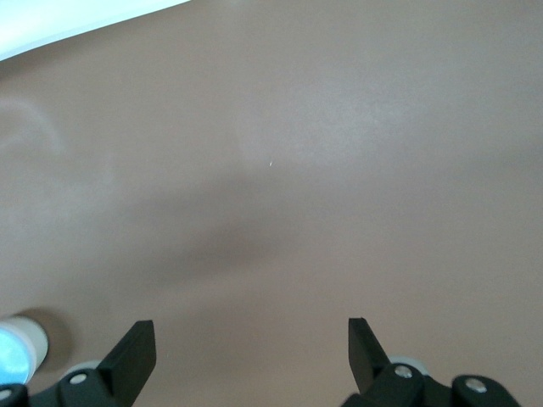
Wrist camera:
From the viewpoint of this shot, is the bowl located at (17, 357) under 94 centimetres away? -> Yes
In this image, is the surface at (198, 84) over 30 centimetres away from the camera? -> Yes
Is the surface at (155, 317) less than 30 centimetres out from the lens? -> No
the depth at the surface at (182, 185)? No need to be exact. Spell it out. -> Fifty-three centimetres
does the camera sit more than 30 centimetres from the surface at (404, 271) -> Yes
